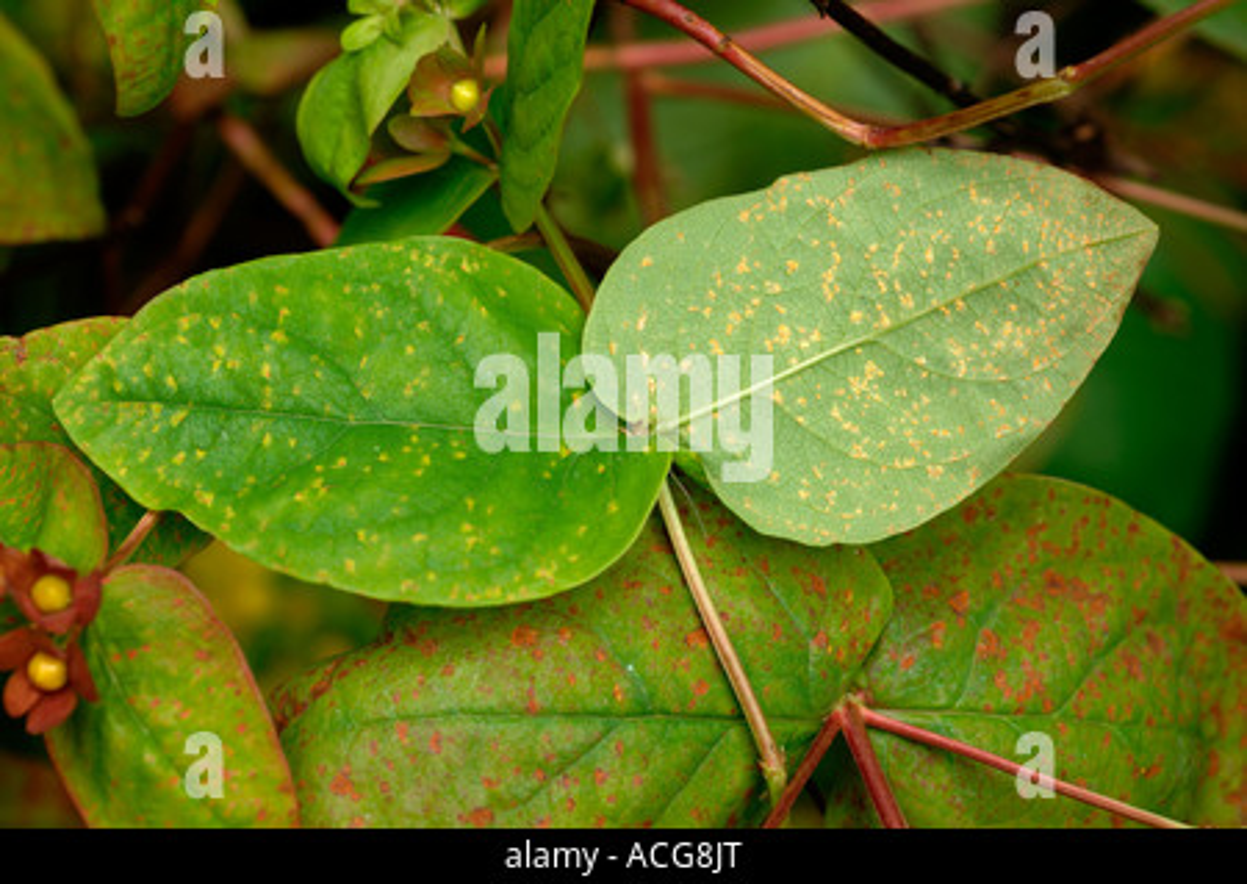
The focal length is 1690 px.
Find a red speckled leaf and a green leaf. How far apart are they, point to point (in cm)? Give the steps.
Red speckled leaf: pixel (588, 696), depth: about 19.2 cm
Green leaf: pixel (361, 422), depth: about 18.7 cm
Gap in the image plane: about 4.0 cm
Depth gap = 19.2 - 18.7 = 0.5 cm
Distance = sqrt(gap in the image plane^2 + depth gap^2) = sqrt(4.0^2 + 0.5^2) = 4.0 cm
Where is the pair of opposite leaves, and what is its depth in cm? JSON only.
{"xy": [780, 275], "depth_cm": 19.0}
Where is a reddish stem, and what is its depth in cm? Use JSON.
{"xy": [1018, 768], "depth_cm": 19.8}
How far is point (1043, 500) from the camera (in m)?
0.21
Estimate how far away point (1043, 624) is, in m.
0.21
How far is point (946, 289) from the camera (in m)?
0.19
